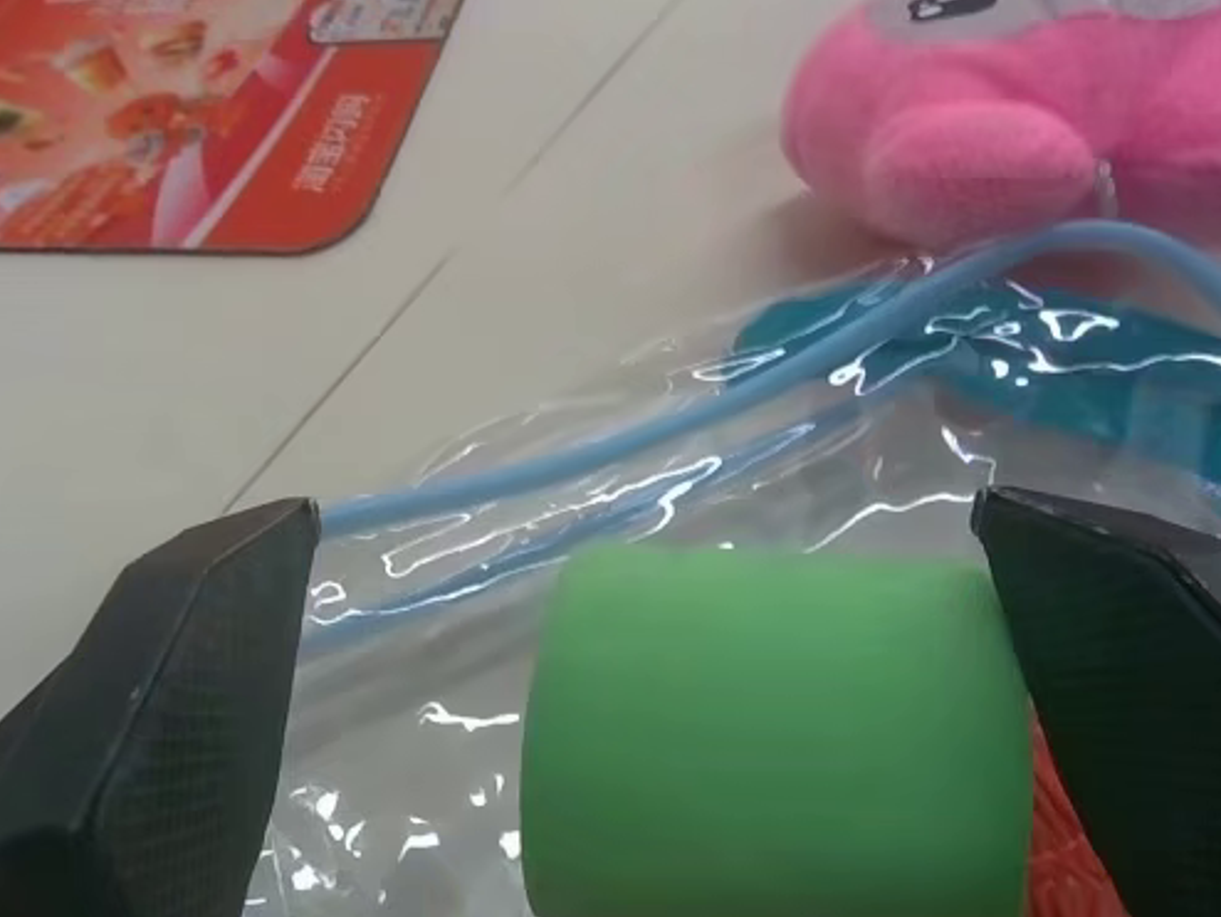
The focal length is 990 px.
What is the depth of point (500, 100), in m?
0.30
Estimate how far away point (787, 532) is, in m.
0.17
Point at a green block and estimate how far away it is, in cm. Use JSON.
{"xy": [774, 764], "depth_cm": 8.9}
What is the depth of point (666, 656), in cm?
9.6
